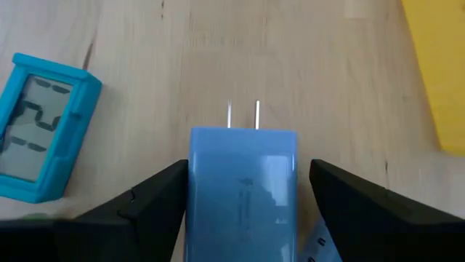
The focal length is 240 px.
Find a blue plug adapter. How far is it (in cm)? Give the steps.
Position in the image: (243, 190)
Edge pixels: (189, 180), (295, 181)
Span in pixels = √((295 − 189)² + (181 − 180)²) = 106 px
True span ≈ 4.3 cm
Depth = focal length × true span ÷ span in pixels = 240 × 4.3 ÷ 106 = 9.7 cm
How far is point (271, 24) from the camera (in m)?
0.131
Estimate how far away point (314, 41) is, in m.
0.130
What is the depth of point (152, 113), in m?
0.119
